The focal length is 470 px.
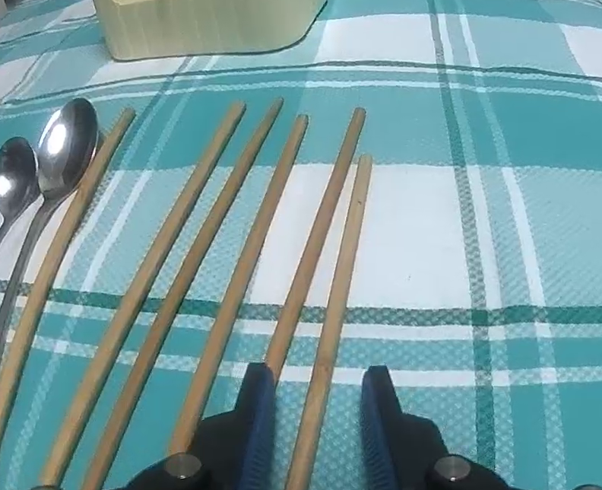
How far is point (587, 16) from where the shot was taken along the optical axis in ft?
0.994

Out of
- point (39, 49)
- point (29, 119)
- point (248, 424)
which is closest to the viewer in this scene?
point (248, 424)

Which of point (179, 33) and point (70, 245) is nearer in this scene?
point (70, 245)

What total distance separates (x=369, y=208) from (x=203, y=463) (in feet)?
0.415

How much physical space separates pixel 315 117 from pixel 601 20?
28.0cm

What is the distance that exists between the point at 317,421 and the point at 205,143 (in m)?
0.151

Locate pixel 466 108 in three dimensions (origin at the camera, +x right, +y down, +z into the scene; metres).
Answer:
(0.085, -0.071, 0.224)

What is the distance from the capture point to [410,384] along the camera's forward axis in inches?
5.24

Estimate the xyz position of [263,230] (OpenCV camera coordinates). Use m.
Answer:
(-0.015, -0.006, 0.181)

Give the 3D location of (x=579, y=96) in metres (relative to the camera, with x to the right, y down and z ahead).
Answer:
(0.159, -0.087, 0.224)

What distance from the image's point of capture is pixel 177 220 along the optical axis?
18.8 centimetres

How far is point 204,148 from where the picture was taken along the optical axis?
0.223 meters

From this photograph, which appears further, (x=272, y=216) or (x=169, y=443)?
(x=272, y=216)

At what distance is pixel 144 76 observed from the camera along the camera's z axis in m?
0.291

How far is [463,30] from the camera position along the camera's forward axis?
11.26 inches

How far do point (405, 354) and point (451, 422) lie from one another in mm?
27

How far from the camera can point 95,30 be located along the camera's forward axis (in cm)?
38.2

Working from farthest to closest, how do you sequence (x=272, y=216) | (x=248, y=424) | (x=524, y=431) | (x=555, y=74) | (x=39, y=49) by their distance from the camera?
1. (x=39, y=49)
2. (x=555, y=74)
3. (x=272, y=216)
4. (x=524, y=431)
5. (x=248, y=424)

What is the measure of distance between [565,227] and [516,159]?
0.145ft

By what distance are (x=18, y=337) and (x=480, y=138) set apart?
21.9 cm

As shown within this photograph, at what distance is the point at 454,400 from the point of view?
127 millimetres

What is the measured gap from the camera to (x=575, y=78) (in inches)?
9.33

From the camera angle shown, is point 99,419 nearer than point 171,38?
Yes
